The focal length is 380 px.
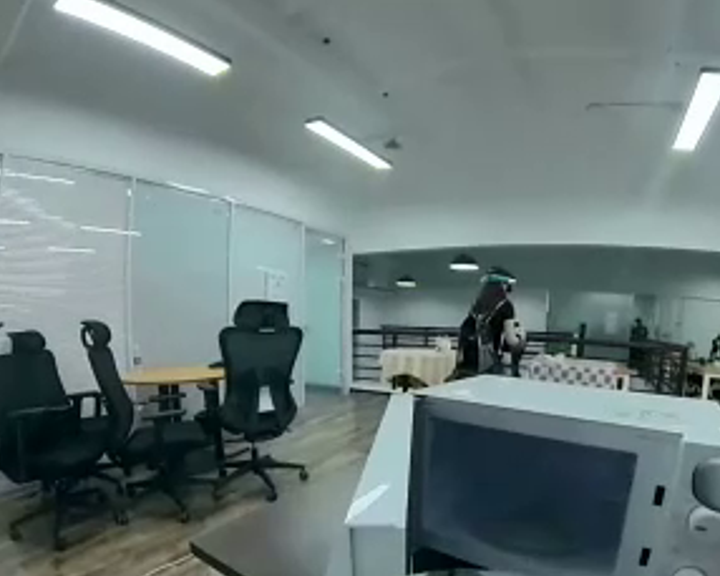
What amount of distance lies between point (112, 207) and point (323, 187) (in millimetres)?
2850

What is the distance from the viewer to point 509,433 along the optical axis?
0.42m

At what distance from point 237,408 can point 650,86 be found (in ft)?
14.96

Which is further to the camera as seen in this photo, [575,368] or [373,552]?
[575,368]

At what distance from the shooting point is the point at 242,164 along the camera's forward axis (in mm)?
4345

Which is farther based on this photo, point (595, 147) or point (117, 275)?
point (595, 147)

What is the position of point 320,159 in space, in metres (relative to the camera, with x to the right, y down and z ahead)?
(-0.548, -1.749, 5.359)

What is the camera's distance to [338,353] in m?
5.56

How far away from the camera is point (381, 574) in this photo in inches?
6.31

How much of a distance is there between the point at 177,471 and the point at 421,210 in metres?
4.33

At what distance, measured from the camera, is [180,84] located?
3611 mm

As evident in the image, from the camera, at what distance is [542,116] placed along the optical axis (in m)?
4.12

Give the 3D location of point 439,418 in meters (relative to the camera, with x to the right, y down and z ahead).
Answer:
(0.106, 0.177, 0.489)

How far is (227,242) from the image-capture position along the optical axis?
4137 mm

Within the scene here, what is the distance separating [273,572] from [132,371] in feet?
10.72

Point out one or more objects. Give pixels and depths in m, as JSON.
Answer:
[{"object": "microwave", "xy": [545, 496], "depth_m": 0.380}]

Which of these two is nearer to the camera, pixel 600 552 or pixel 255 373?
pixel 600 552

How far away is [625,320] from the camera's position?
5014 millimetres
